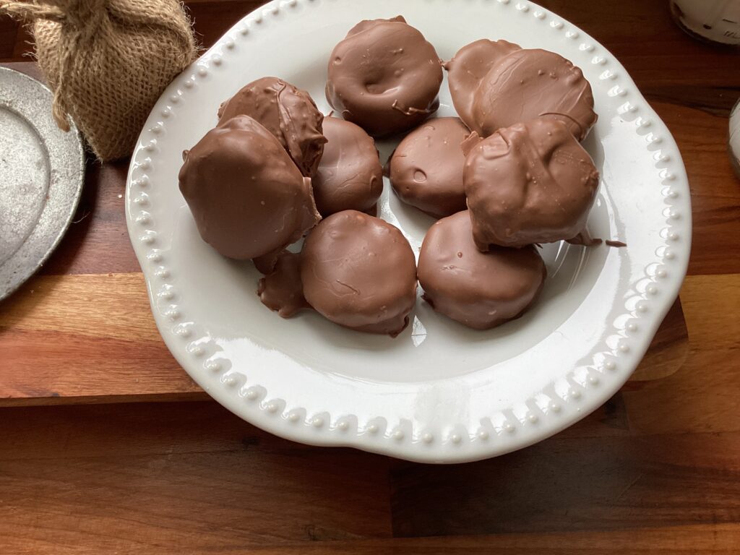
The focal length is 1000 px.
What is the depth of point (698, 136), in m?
0.503
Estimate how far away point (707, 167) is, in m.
0.496
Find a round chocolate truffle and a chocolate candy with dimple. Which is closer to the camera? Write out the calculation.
Round chocolate truffle: at (246, 191), depth ≈ 38.8 cm
Chocolate candy with dimple: at (384, 76), depth ≈ 44.1 cm
Depths: 38.8 < 44.1
Closer: round chocolate truffle
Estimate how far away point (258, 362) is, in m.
0.399
